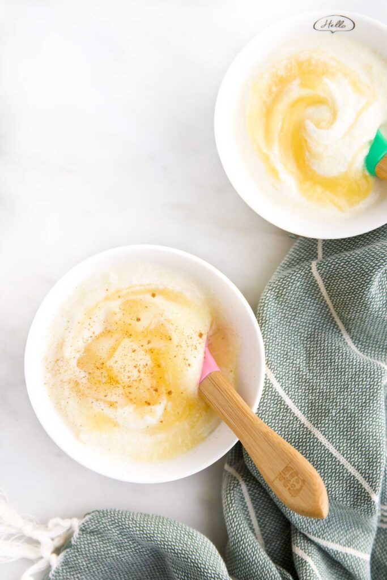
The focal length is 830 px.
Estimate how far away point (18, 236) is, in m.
0.50
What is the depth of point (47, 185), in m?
0.50
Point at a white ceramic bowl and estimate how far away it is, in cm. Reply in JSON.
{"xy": [244, 362], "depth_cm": 48.0}
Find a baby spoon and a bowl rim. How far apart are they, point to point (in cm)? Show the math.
Baby spoon: pixel (265, 445), depth ≈ 44.1 cm
Bowl rim: pixel (43, 393), depth ≈ 47.1 cm
Gap across the image ≈ 12.5 cm
Depth gap = 47.1 - 44.1 = 3.0 cm
Straight-line distance = √(gap across the image² + depth gap²) = √(12.5² + 3.0²) = 12.9 cm
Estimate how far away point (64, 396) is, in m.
0.47
